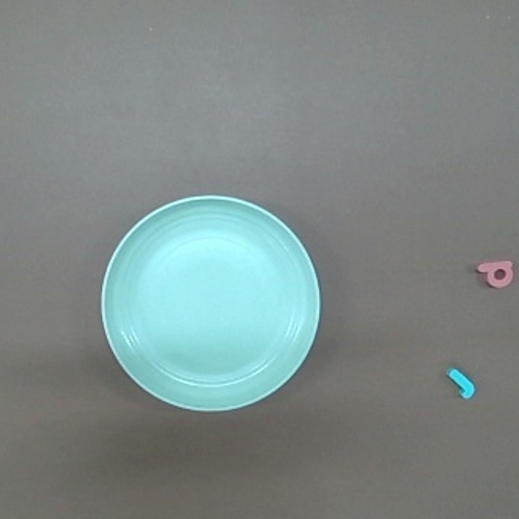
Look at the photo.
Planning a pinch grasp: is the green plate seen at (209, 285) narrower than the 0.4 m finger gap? Yes
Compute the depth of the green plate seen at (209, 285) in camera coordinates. About 57.1 cm from the camera.
